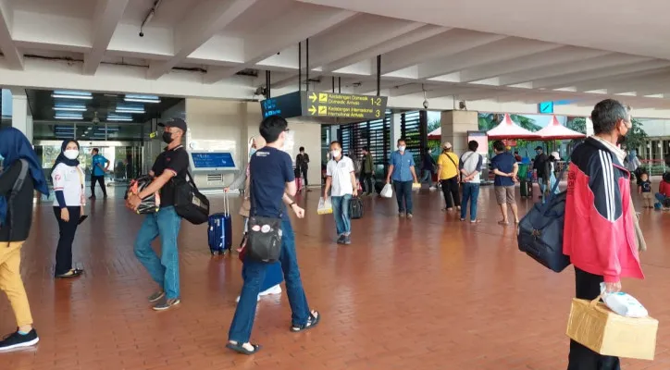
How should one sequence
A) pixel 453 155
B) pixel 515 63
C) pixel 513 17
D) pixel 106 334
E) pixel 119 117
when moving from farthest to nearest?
1. pixel 119 117
2. pixel 515 63
3. pixel 453 155
4. pixel 513 17
5. pixel 106 334

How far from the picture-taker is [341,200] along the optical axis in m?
7.62

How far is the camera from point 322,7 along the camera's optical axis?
9.47 metres

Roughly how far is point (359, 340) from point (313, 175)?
17202mm

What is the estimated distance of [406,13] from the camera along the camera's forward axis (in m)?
8.52

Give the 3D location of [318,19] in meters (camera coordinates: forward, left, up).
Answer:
(9.62, 0.31, 3.15)

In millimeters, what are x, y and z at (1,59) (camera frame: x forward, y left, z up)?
(13367, 8847, 3325)

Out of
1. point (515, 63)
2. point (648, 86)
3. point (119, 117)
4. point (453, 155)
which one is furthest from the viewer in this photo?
point (119, 117)

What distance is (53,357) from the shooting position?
134 inches

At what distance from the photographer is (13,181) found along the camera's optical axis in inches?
135

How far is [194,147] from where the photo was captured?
17.9m

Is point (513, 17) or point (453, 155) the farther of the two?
point (453, 155)

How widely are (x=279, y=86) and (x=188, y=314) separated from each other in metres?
14.0

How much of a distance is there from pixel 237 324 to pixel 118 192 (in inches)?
749

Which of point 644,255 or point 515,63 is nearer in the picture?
point 644,255

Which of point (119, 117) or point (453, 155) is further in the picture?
point (119, 117)

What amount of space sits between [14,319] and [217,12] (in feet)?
20.8

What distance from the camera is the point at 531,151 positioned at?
3856cm

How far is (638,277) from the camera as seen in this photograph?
2.42 meters

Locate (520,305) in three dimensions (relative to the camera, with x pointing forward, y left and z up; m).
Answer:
(4.49, -1.65, -1.08)

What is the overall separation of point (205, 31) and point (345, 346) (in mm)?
7700

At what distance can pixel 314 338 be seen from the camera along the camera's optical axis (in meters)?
3.72

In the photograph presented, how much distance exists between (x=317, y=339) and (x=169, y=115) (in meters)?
20.1
